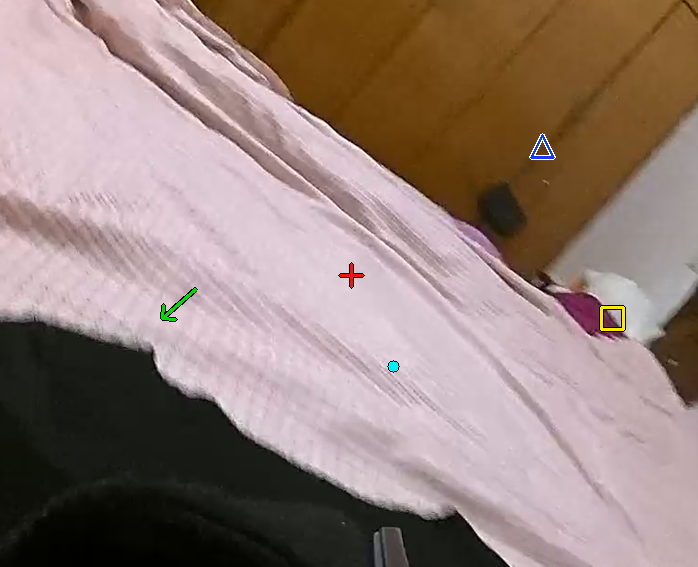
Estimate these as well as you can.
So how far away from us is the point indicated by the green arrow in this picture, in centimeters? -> around 45.5 centimeters
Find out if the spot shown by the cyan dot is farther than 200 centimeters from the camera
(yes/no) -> no
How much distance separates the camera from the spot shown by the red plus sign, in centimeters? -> around 81.7 centimeters
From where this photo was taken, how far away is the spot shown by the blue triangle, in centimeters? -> around 299.3 centimeters
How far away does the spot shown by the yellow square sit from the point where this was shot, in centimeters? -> around 202.9 centimeters
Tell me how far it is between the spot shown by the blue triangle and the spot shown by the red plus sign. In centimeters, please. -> around 241.8 centimeters
